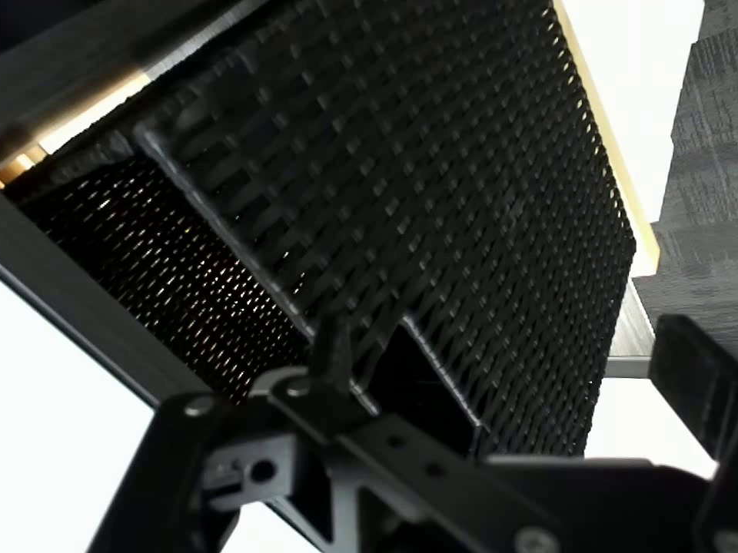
> What's the distance to the black box at (440, 200) from the camera position? No need to be exact.
26 centimeters
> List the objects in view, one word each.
basket, gripper
> Distance, the spot at (362, 231) to the black box at (440, 200)? No need to be exact.
6 centimeters
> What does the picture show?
A robot gripper is close to a black woven basket that has a cut-out opening and sits tilted in view between pale surfaces.
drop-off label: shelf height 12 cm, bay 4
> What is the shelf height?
The shelf height is 12 cm.
> depth check: the spot at (393, 61) vs the spot at (553, 128), which is farther
the spot at (553, 128)
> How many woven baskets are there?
There is one woven basket.
